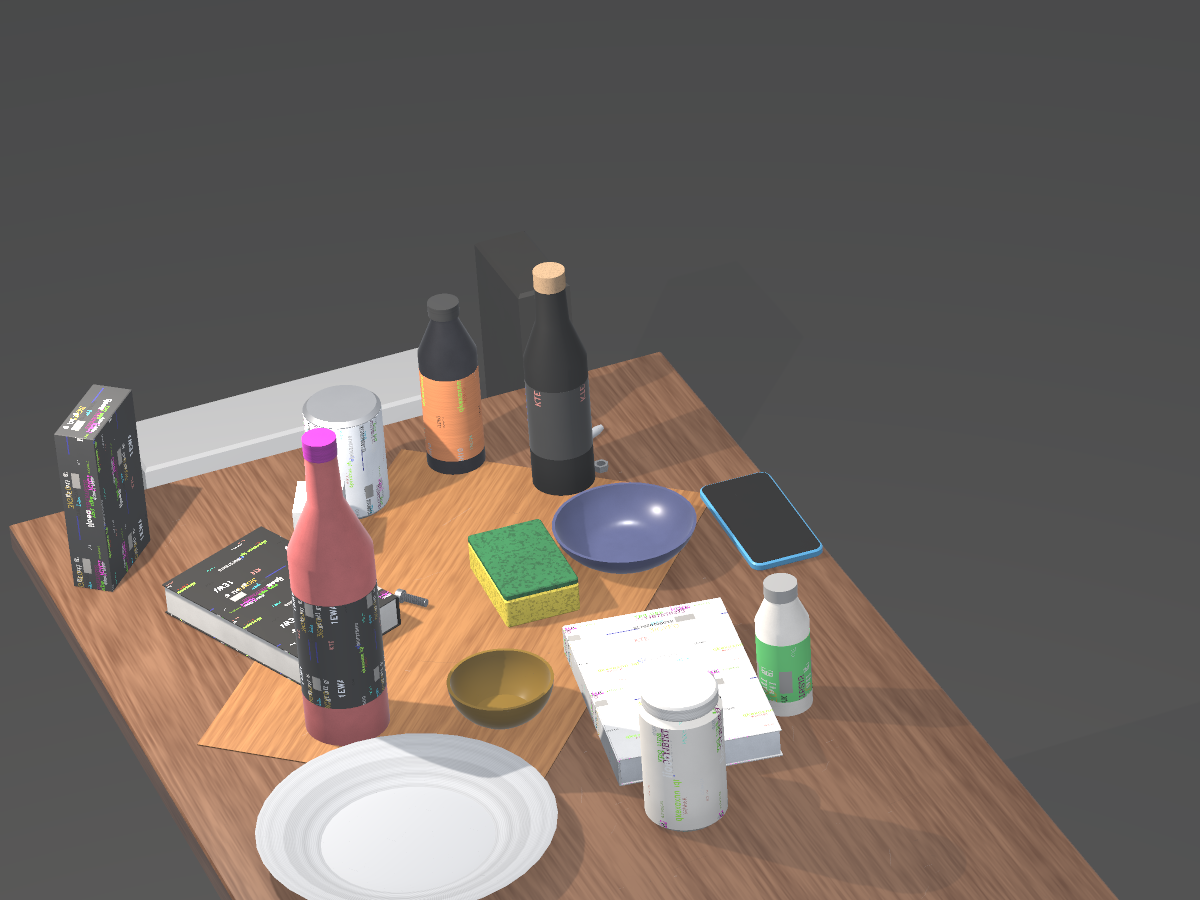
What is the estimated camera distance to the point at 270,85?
25.479 feet

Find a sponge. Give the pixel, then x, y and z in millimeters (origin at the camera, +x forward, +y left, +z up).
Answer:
(524,573), at (4896, 69, -113)

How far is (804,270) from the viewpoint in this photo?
7.239m

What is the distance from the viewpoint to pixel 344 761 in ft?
15.412

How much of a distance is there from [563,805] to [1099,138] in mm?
3025

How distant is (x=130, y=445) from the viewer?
16.305 ft

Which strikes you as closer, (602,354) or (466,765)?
(466,765)

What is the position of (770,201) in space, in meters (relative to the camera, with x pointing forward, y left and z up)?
(7.401, -0.236, 0.344)

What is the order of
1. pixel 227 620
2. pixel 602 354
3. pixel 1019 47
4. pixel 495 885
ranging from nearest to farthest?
pixel 495 885 → pixel 227 620 → pixel 602 354 → pixel 1019 47

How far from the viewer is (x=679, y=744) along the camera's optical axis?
4.556 meters

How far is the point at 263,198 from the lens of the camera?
7489 millimetres

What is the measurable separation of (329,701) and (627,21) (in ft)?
10.728

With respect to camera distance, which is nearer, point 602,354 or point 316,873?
point 316,873

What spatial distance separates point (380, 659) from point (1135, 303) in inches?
101.76

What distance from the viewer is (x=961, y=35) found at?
25.499 feet

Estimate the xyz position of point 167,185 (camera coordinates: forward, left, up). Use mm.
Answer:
(7536, 609, 373)

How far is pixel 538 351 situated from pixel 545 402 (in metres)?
0.052

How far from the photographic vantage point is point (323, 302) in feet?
23.759
